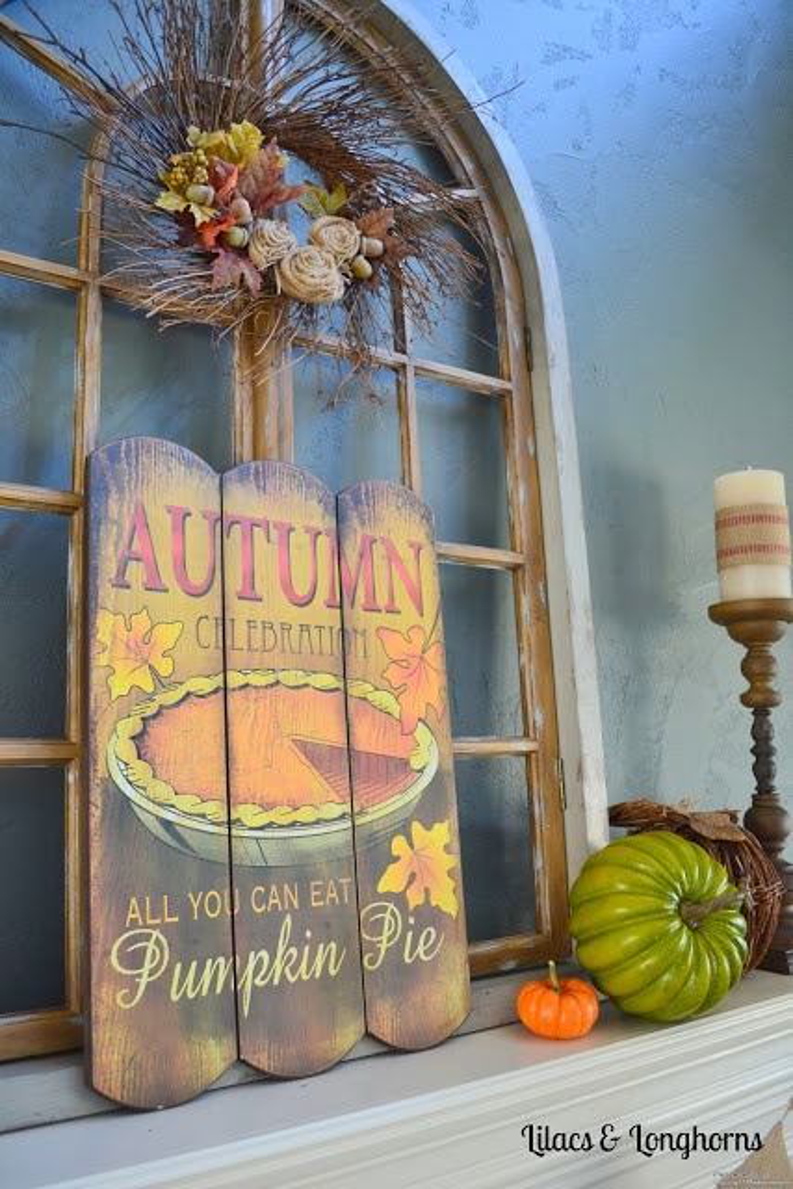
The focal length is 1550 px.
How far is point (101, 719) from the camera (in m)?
1.35
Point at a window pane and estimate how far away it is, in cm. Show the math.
Location: (496, 848)
Edges: (489, 760), (500, 937)
Apparent size = sqrt((500 - 489)**2 + (937 - 760)**2) = 177 px
True size ~ 19.4 cm
Depth = focal length * true size / apparent size = 1550 * 19.4 / 177 = 169.9 cm
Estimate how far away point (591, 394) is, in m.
1.98
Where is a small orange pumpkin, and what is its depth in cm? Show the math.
Location: (558, 1006)
Edges: (517, 1002), (598, 1011)
Apparent size = sqrt((598 - 517)**2 + (1011 - 1002)**2) = 81 px
True size ~ 7.9 cm
Depth = focal length * true size / apparent size = 1550 * 7.9 / 81 = 151.2 cm
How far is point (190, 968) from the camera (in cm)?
134.5
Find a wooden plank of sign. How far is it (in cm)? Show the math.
Location: (158, 779)
Edges: (153, 439), (164, 1102)
Apparent size = sqrt((164 - 153)**2 + (1102 - 439)**2) = 663 px
True size ~ 58.6 cm
Depth = focal length * true size / apparent size = 1550 * 58.6 / 663 = 137.0 cm
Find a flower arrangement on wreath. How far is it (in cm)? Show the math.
Location: (249, 229)
Edges: (168, 168), (374, 274)
Apparent size = sqrt((374 - 168)**2 + (274 - 168)**2) = 232 px
True size ~ 22.9 cm
Depth = focal length * true size / apparent size = 1550 * 22.9 / 232 = 153.0 cm
